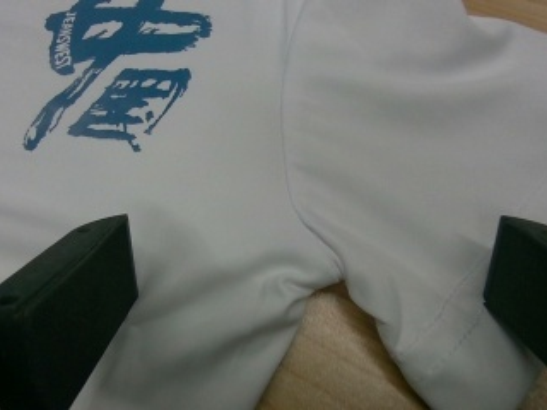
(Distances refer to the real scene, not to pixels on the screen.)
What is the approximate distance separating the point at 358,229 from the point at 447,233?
0.073 ft

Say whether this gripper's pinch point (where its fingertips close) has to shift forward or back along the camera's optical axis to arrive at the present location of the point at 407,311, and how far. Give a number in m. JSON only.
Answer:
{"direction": "back", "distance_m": 0.028}

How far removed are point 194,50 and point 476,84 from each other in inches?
3.80

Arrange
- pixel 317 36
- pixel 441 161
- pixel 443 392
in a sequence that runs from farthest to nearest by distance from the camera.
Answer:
pixel 317 36
pixel 441 161
pixel 443 392

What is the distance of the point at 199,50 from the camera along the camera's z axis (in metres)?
0.137

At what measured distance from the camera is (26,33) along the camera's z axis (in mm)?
141

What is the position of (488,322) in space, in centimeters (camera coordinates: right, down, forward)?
(4.9, 2.7, 8.3)

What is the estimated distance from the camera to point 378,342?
0.085 m

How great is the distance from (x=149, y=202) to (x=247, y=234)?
2.7 cm

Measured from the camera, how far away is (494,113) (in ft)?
0.349

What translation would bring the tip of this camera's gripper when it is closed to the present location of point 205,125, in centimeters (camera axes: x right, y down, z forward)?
(-3.1, -3.1, 0.4)

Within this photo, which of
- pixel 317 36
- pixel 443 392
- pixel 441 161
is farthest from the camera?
pixel 317 36

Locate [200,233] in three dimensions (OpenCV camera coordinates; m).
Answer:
(-0.018, 0.007, 0.093)

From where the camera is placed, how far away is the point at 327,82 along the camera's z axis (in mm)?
114

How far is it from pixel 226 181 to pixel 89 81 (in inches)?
2.88

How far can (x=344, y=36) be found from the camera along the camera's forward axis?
0.442 ft

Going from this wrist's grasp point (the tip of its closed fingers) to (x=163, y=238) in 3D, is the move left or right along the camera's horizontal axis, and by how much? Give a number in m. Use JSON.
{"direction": "left", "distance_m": 0.037}

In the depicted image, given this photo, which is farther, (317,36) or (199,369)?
(317,36)

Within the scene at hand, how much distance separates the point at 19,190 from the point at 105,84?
5.1 centimetres

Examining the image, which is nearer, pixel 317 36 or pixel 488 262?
pixel 488 262

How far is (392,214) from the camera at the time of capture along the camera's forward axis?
0.313 feet

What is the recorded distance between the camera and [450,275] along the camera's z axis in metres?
0.089

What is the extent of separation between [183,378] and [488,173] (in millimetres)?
92

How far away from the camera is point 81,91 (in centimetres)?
13.2

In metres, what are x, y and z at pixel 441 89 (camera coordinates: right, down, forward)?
(0.050, -0.034, 0.110)

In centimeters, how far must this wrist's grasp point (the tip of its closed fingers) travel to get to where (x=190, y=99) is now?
6.0
